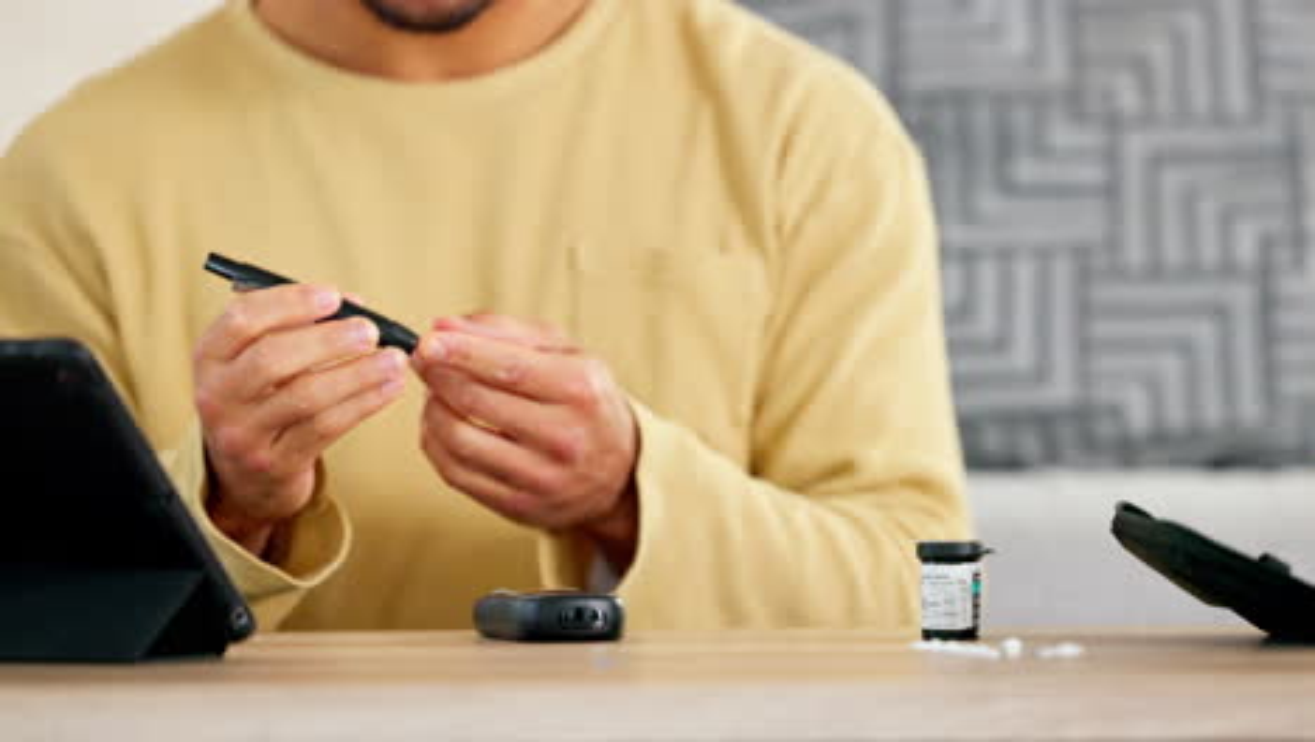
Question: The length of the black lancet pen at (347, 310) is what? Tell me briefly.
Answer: About 12 cm.

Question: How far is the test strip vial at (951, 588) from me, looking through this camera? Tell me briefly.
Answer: I'd say 147 cm.

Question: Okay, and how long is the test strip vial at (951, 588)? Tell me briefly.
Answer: Around 4 cm long.

